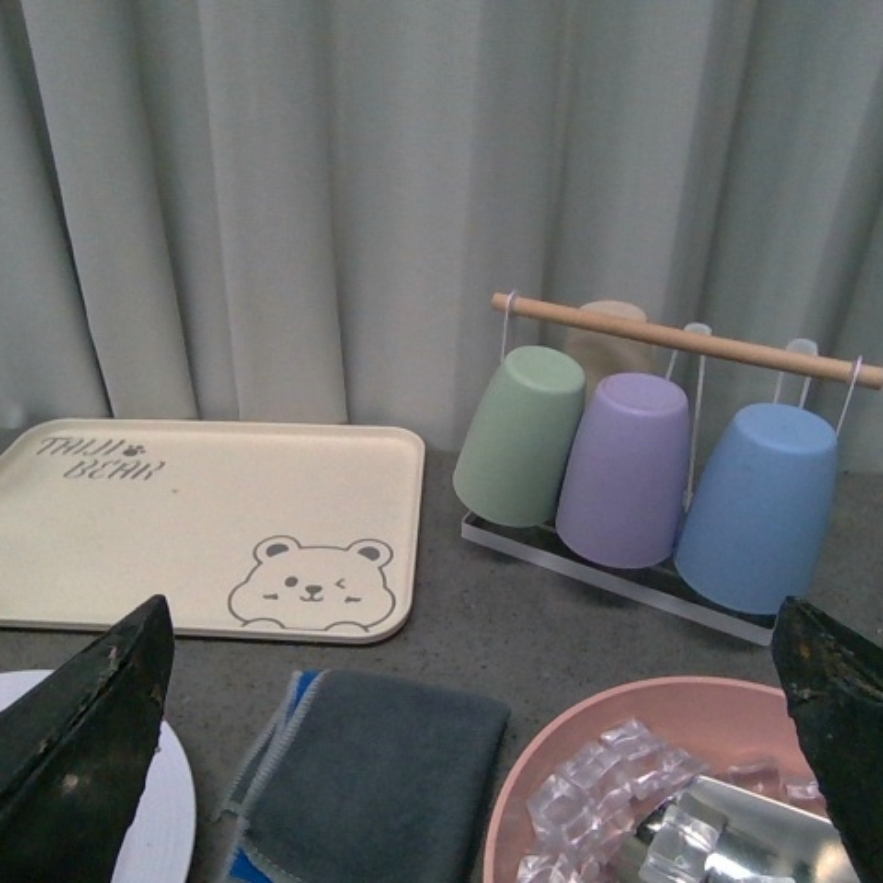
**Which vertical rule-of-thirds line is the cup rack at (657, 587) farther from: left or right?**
left

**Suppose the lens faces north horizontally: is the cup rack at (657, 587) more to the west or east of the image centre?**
east

